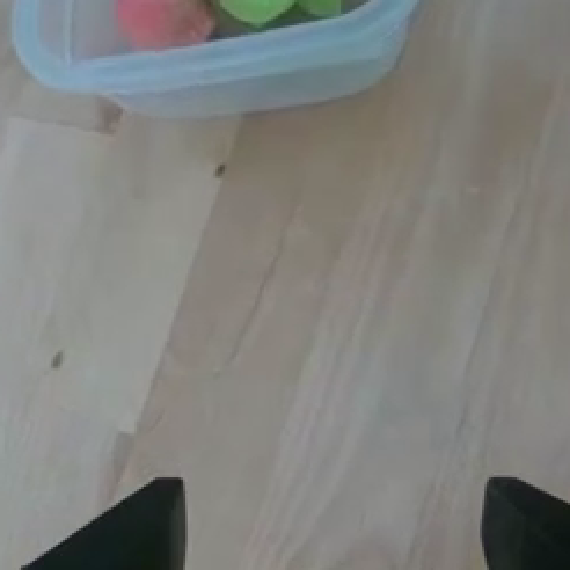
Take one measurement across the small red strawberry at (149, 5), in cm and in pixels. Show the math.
Physical size ≈ 2.9 cm
Edges: (117, 5), (209, 5)
Size in the image = 209 - 117 = 92 px
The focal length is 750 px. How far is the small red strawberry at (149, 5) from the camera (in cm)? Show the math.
Depth = focal length · physical size / size in the image = 750 · 2.9 / 92 = 23.6 cm
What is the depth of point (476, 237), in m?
0.218
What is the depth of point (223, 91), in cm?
23.3
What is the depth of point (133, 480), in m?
0.238
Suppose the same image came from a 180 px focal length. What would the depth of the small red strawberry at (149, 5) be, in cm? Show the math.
Depth = focal length · physical size / size in the image = 180 · 2.9 / 92 = 5.7 cm
